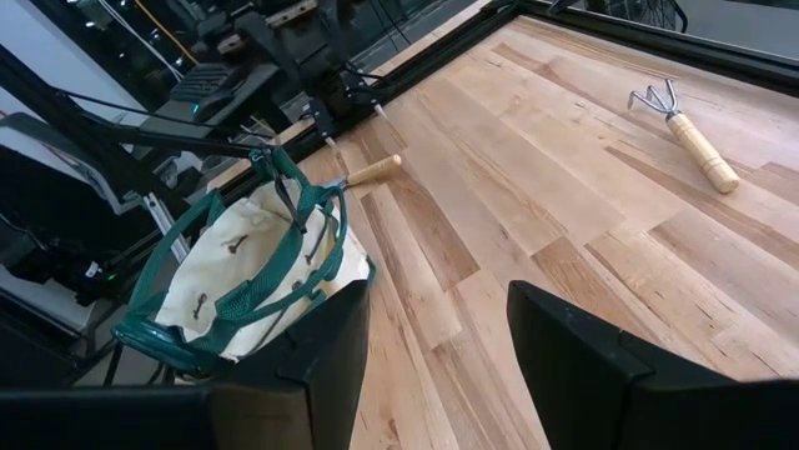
**Question:** Which edge of the photo, left or right, is the wooden tool handle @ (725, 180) nearer to?
**Answer:** right

**Question:** If you had to nudge the wooden tool handle out of the gripper's reach, which direction, left or right, in the camera frame would you nudge it?
**Answer:** right

**Question:** In photo terms, if a rope tied to the bag @ (276, 256) is pulled leftwards, does the bag @ (276, 256) move away from the centre or toward the centre?
**Answer:** away from the centre

